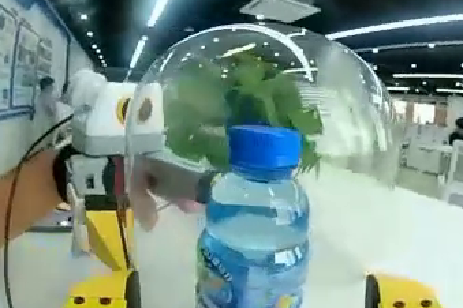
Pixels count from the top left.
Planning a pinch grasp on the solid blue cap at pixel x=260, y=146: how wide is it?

2.2 cm

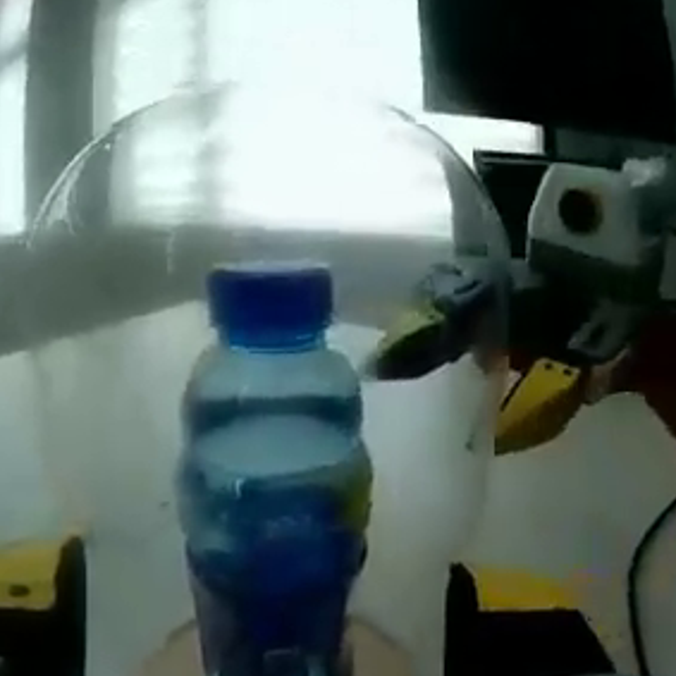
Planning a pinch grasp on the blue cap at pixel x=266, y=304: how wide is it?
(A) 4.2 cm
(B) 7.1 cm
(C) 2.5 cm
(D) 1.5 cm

(C) 2.5 cm

